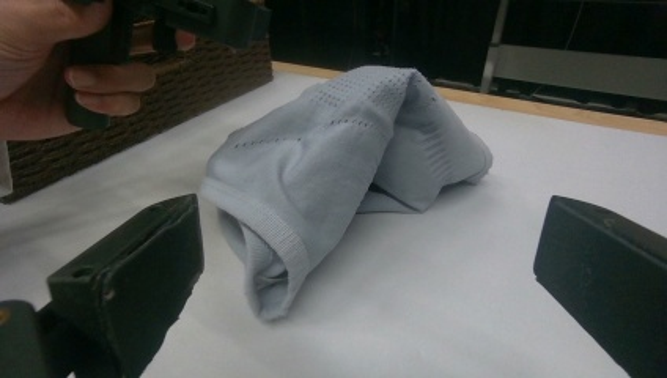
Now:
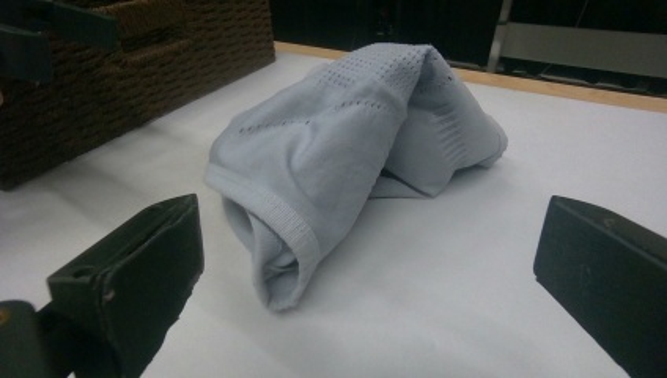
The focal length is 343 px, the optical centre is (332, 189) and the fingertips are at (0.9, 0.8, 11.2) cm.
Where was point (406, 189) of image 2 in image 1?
[395, 204]
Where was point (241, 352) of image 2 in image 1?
[233, 359]
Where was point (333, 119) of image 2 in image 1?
[323, 136]
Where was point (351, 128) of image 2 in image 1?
[339, 145]
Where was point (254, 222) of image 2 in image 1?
[246, 233]
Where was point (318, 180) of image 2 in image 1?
[308, 193]
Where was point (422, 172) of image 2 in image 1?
[410, 187]
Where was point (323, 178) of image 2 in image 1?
[312, 192]
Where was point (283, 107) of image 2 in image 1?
[277, 125]
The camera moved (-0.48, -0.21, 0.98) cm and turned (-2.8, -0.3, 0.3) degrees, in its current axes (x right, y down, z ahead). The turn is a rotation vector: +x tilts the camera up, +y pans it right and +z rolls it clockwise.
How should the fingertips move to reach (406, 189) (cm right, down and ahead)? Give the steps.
In image 1: (395, 204)
Lens distortion: small
Corrected for the turn = (395, 204) rotated by (2.8, 0.3, -0.3) degrees = (397, 187)
Disparity in x = 397 - 406 = -9 px, too small to triangulate
Estimated depth ≈ 26.9 cm
Right of the camera = (x - centre x) × depth / focal length = (406 - 332) × 26.9 / 343 = 5.8 cm
Down from the camera = (y - centre y) × depth / focal length = (189 - 189) × 26.9 / 343 = 0.0 cm
From the fingertips = (right, down, depth) - fingertips = (5.8, 0.0, 26.9) - (0.9, 0.8, 11.2) = (4.9, -0.8, 15.7) cm
Between the fingers? no
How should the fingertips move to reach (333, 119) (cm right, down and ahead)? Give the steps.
In image 1: (323, 136)
Lens distortion: small
Corrected for the turn = (323, 136) rotated by (2.8, 0.3, -0.3) degrees = (324, 119)
Disparity in x = 324 - 333 = -9 px, too small to triangulate
Estimated depth ≈ 17.9 cm
Right of the camera = (x - centre x) × depth / focal length = (333 - 332) × 17.9 / 343 = 0.1 cm
Down from the camera = (y - centre y) × depth / focal length = (119 - 189) × 17.9 / 343 = -3.7 cm
From the fingertips = (right, down, depth) - fingertips = (0.1, -3.7, 17.9) - (0.9, 0.8, 11.2) = (-0.8, -4.5, 6.7) cm
Between the fingers? no
